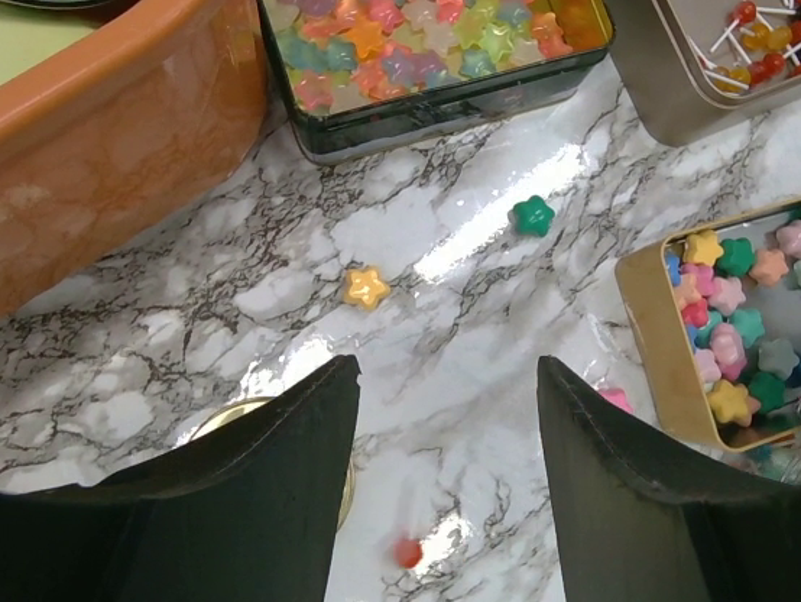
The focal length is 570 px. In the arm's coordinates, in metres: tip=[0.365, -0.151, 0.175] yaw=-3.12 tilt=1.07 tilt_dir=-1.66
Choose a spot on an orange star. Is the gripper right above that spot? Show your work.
Orange star: pixel (365, 291)
Going straight down, the gripper lands at: (399, 388)
Offset right in the picture ≈ -0.020 m
Offset up in the picture ≈ 0.048 m
Picture right, in the arm's axes = (cos(yaw), sin(yaw)) = (cos(-3.12), sin(-3.12)) = (-1.000, -0.022)
Picture up, in the arm's axes = (-sin(yaw), cos(yaw)) = (0.022, -1.000)
Move = offset right · picture right + offset up · picture up = -0.020 · (-1.000, -0.022) + 0.048 · (0.022, -1.000) = (0.021, -0.048) m
Goal = tip + move = (0.365, -0.151) + (0.021, -0.048) = (0.386, -0.199) m
Length of the move = √(0.021² + (-0.048)²) = 0.052 m
Lined up (within 0.02 m)? 0.052 ≥ 0.02, so no
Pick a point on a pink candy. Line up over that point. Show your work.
Pink candy: pixel (795, 238)
Going straight down, the gripper lands at: (399, 388)
Offset right in the picture ≈ 0.236 m
Offset up in the picture ≈ 0.090 m
Picture right, in the arm's axes = (cos(yaw), sin(yaw)) = (cos(-3.12), sin(-3.12)) = (-1.000, -0.022)
Picture up, in the arm's axes = (-sin(yaw), cos(yaw)) = (0.022, -1.000)
Move = offset right · picture right + offset up · picture up = 0.236 · (-1.000, -0.022) + 0.090 · (0.022, -1.000) = (-0.234, -0.095) m
Goal = tip + move = (0.365, -0.151) + (-0.234, -0.095) = (0.131, -0.246) m
Length of the move = √((-0.234)² + (-0.095)²) = 0.253 m
Already lined up (within 0.02 m)? 0.253 ≥ 0.02, so no
